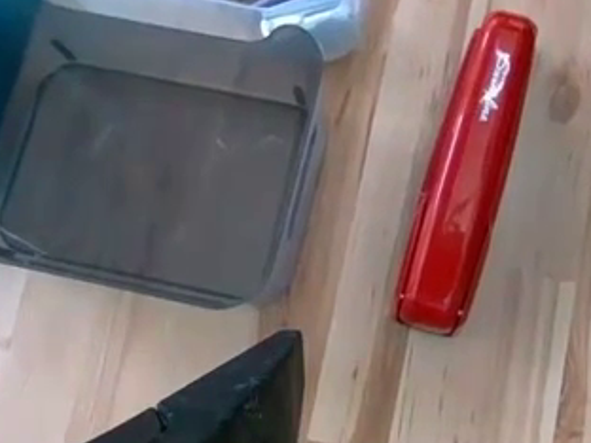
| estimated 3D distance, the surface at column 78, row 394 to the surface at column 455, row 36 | 11.9 inches |
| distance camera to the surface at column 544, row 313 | 12.7 inches |
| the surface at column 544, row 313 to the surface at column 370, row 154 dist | 5.4 inches |
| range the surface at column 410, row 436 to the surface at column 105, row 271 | 7.8 inches |
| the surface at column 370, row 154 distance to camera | 14.3 inches |
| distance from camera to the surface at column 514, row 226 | 13.3 inches |
